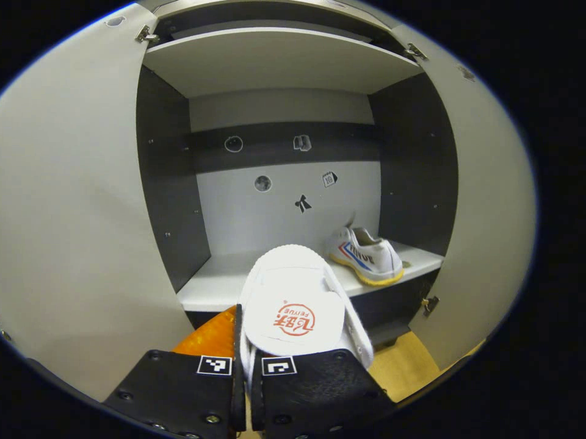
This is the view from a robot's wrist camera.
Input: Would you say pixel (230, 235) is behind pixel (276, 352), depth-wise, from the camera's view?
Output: yes
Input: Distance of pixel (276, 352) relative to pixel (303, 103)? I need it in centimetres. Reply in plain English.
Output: Estimated: 47.9 centimetres.
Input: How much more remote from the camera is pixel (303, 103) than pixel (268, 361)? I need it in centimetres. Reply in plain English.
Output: by 31.0 centimetres
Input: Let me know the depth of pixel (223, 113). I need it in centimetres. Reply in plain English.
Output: Somewhere near 34.4 centimetres.
